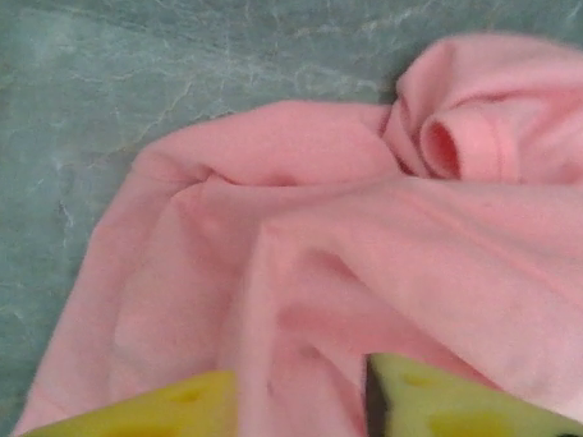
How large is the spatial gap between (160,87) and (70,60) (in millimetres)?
34

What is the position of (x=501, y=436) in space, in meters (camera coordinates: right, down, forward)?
(0.028, 0.029, 0.067)

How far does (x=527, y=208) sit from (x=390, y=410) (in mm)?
134

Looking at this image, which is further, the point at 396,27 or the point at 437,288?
the point at 396,27

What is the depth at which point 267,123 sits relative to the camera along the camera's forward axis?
19.8 centimetres

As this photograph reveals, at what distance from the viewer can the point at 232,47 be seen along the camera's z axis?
0.650 feet

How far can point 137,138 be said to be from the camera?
194mm

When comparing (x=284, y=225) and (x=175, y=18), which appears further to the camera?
(x=175, y=18)

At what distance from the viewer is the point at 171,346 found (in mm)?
179

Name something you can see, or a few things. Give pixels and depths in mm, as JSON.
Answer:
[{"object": "grey marbled bench", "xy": [44, 42], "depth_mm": 185}, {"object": "salmon-pink t-shirt", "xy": [466, 258], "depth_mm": 169}]

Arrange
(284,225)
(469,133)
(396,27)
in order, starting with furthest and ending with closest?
(396,27)
(469,133)
(284,225)

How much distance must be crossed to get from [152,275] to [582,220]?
0.527 feet

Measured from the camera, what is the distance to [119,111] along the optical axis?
0.192 metres

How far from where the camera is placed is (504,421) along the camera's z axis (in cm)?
6.8

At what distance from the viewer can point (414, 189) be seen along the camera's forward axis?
0.175 m

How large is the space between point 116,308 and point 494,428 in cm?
15.6

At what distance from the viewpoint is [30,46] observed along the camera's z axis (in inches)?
7.23

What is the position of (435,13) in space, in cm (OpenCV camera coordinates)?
(6.2, -8.9, 21.3)
